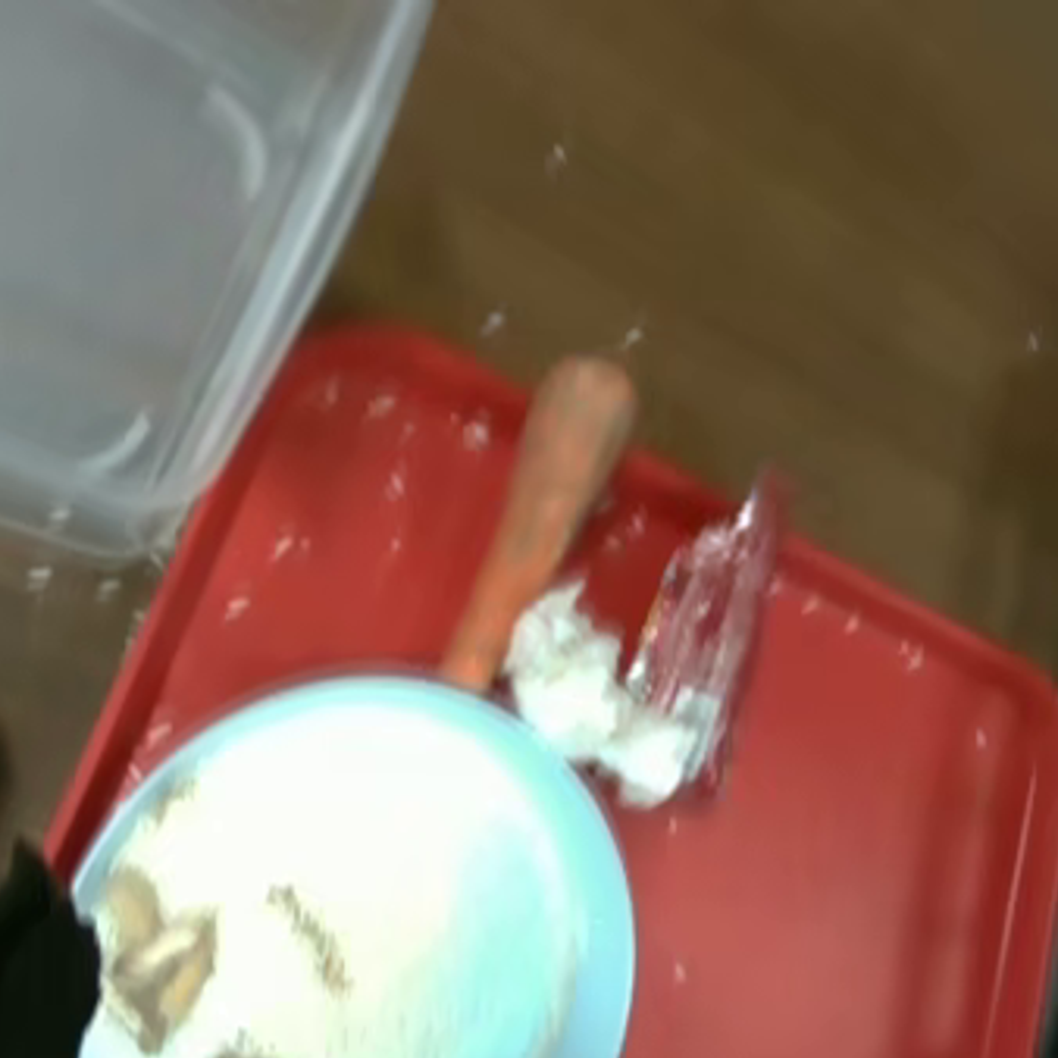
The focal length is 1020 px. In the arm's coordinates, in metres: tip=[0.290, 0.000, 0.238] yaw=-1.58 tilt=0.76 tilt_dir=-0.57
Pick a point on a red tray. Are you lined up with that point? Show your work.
Red tray: pixel (843, 893)
Spot straight below the gripper: (216, 793)
Error right in the image ~ 0.251 m
Error up in the image ~ -0.045 m
Image right, in the arm's axes = (cos(yaw), sin(yaw)) = (cos(-1.58), sin(-1.58)) = (-0.009, -1.000)
Image up, in the arm's axes = (-sin(yaw), cos(yaw)) = (1.000, -0.009)
Move = error right * image right + error up * image up = 0.251 * (-0.009, -1.000) + (-0.045) * (1.000, -0.009) = (-0.047, -0.251) m
Target = tip + move = (0.290, 0.000) + (-0.047, -0.251) = (0.243, -0.251) m
Distance to move = sqrt((-0.047)**2 + (-0.251)**2) = 0.255 m
Lined up (within 0.02 m)? 0.255 >= 0.02, so no
